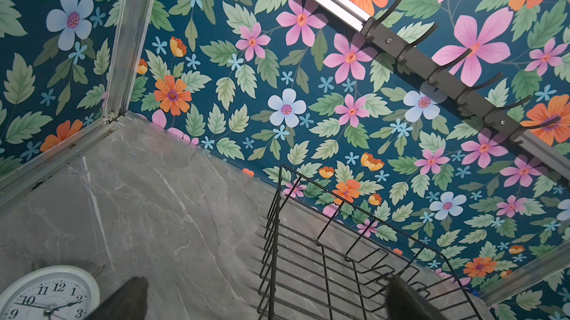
Q: To bring the small white round clock at (42, 312) to the middle of the view, should the image content be dragged left or right?
A: Right
Q: Turned upside down by a half turn, would the image show the small white round clock at (42, 312) in its left half?
A: No
